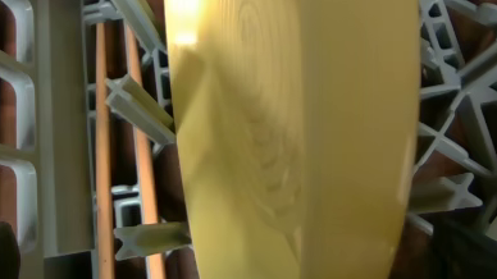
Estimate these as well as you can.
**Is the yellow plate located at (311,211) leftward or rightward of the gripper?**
That's right.

